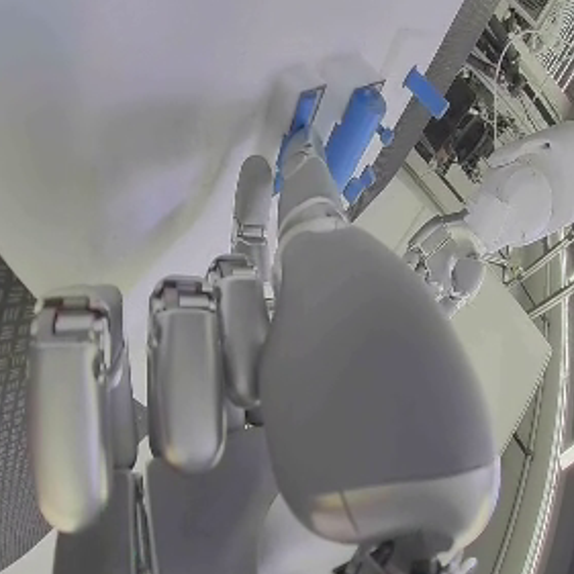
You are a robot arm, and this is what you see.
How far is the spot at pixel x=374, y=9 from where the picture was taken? Somewhere near 112 millimeters.
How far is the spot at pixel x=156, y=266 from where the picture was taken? Somewhere near 126 millimeters.
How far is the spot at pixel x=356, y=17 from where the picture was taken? Somewhere near 107 millimeters.
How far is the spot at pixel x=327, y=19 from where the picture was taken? Somewhere near 95 millimeters.
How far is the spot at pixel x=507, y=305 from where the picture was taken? Somewhere near 942 millimeters.
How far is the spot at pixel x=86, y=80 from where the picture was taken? Somewhere near 48 millimeters.
